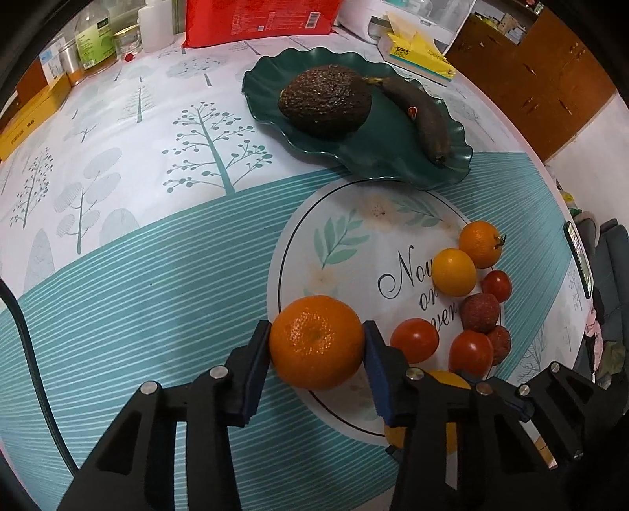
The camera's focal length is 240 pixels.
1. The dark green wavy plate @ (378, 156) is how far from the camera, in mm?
185
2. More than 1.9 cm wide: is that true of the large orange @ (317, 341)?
Yes.
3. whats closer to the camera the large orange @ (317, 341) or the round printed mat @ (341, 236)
large orange
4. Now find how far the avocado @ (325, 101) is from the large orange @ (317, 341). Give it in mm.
148
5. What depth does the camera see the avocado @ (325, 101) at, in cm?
13.6
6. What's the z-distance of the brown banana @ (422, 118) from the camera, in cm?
19.3
